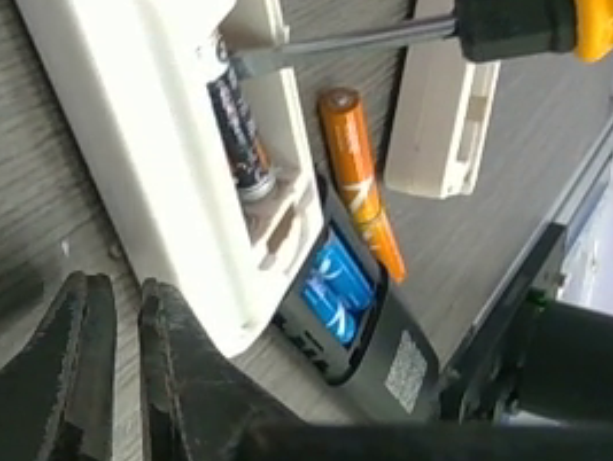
In this image, the depth of pixel (x=267, y=182) is roughly 0.17 m.
The distance from pixel (x=435, y=262) to pixel (x=184, y=168) is 0.23 m.
The camera sees pixel (x=35, y=237) at a depth of 0.14 m.
The camera sees pixel (x=53, y=26) at a depth of 0.12 m.
The distance between the lens and pixel (x=272, y=225) is 0.17 m.
From the lens, pixel (x=572, y=170) is about 0.62 m away.
The z-distance from the camera to pixel (x=435, y=262) is 0.36 m.
Going straight from pixel (x=572, y=170) to pixel (x=53, y=26) covers 0.54 m.
